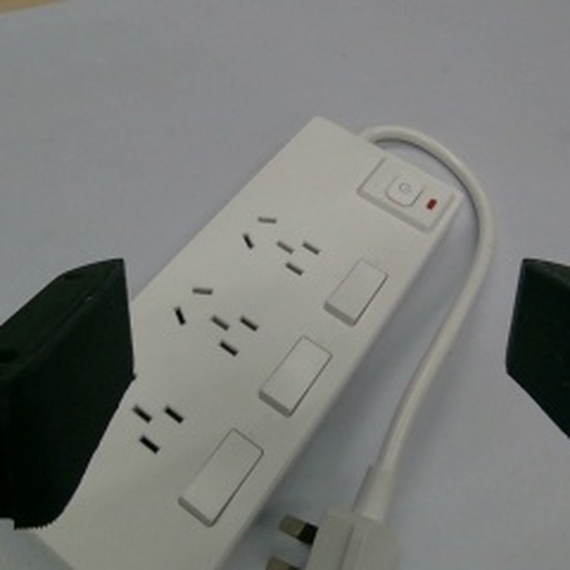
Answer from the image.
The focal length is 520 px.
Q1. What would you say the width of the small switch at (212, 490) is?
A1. 0.013 m

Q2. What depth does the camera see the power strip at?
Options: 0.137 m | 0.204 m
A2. 0.204 m

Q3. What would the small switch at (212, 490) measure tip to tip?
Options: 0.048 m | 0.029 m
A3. 0.029 m

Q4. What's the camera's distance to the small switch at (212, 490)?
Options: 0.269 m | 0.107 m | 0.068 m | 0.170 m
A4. 0.170 m

